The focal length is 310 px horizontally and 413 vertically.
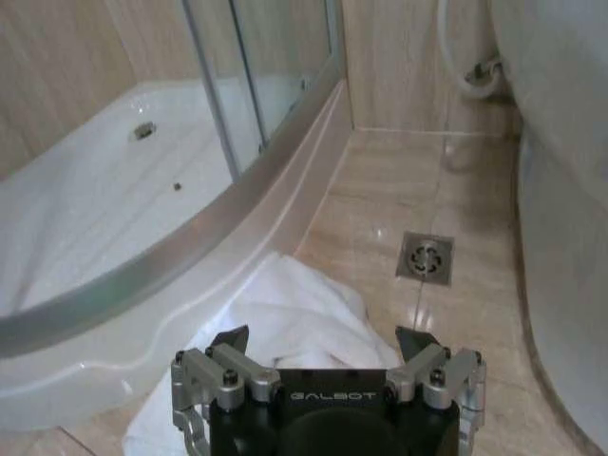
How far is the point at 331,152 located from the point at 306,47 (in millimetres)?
212

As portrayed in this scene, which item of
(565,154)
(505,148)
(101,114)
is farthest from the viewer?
(101,114)

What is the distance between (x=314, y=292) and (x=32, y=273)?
0.642 metres

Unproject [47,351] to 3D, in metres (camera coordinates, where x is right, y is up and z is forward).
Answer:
(-0.402, -0.137, 0.477)

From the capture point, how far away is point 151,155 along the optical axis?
912 millimetres

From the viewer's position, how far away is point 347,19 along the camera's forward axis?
0.810 metres

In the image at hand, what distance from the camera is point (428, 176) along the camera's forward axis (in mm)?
780

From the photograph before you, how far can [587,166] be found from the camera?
0.991 feet

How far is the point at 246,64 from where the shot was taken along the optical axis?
0.535 meters

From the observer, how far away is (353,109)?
0.937 m

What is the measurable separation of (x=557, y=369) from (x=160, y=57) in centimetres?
111.5

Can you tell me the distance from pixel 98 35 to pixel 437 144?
1119 mm

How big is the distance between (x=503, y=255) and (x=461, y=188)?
0.172 meters

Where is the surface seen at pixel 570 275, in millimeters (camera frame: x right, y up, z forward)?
(346, -41, 402)

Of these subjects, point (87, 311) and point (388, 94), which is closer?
point (87, 311)

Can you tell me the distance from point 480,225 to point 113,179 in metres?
0.947

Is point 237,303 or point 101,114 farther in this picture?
point 101,114

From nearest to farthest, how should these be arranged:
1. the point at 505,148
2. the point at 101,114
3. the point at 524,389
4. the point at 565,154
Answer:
the point at 565,154, the point at 524,389, the point at 505,148, the point at 101,114

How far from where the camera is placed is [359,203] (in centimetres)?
77.1

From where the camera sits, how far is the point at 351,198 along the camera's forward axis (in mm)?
790

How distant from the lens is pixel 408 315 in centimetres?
56.9

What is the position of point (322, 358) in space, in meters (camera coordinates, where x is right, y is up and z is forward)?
(0.021, -0.123, 0.405)
